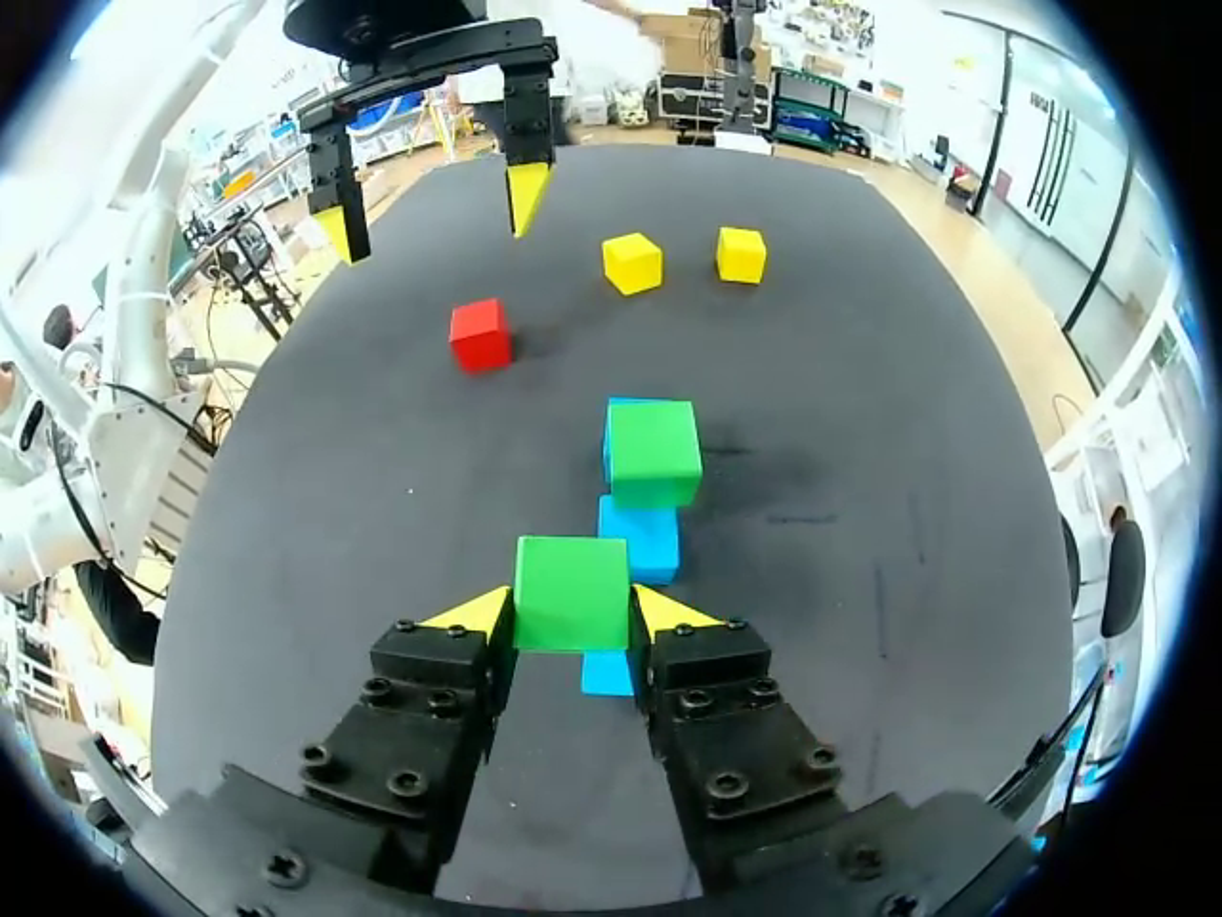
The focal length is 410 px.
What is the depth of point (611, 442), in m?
0.14
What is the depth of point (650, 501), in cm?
14.4
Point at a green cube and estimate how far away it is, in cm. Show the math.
Position in the image: (569, 581)
Endpoints: (514, 595), (629, 595)
Size in the image = 629 − 514 = 115 px
True size ≈ 2.9 cm
Depth = focal length × true size ÷ size in the image = 410 × 2.9 ÷ 115 = 10.3 cm
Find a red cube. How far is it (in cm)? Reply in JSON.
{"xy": [482, 344], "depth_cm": 22.4}
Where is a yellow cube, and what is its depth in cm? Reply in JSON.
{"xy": [631, 256], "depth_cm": 24.1}
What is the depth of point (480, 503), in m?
0.19
